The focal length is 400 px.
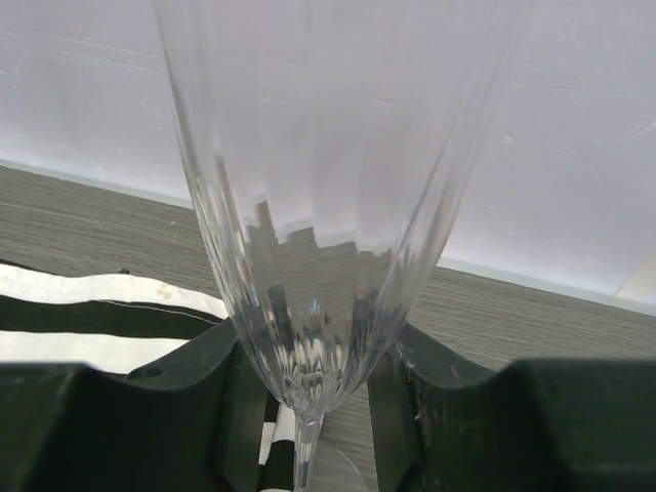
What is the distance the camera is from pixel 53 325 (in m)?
0.204

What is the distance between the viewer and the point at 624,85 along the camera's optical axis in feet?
0.731

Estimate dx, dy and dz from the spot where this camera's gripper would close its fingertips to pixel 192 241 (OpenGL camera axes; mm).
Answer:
(-87, 24, -126)

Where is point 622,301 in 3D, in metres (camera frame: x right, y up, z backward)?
(0.222, -0.038, -0.294)

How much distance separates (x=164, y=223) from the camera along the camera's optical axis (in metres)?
0.287

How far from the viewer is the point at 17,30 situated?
10.70 inches

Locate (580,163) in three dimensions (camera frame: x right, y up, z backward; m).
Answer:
(0.164, 0.055, -0.253)

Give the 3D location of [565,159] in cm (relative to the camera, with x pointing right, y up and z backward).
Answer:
(15.4, 5.8, -25.4)

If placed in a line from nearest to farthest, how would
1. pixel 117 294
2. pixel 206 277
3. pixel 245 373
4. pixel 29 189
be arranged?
pixel 245 373
pixel 117 294
pixel 206 277
pixel 29 189

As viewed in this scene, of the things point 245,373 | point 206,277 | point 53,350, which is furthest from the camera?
point 206,277

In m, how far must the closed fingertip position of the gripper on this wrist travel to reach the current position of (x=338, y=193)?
0.173

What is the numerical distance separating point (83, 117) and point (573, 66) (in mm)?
331

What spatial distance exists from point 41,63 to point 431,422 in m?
0.352

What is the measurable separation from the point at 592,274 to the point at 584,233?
0.120 feet

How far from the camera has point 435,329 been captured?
24.3 cm

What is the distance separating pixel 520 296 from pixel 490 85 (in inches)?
5.51

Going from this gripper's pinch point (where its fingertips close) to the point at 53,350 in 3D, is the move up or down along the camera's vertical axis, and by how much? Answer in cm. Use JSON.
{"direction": "down", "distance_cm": 3.0}

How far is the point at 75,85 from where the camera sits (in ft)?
0.946

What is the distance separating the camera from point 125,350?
19.6cm

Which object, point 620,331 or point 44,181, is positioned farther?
point 44,181

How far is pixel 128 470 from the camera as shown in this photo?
1.42 inches

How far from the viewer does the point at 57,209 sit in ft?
0.927

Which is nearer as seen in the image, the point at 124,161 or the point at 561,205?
the point at 561,205

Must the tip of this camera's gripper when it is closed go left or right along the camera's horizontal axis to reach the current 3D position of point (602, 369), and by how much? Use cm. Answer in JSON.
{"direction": "right", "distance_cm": 2.6}

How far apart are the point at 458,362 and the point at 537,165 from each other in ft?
0.742

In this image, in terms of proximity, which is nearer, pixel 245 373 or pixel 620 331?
pixel 245 373

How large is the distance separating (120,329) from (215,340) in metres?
0.135
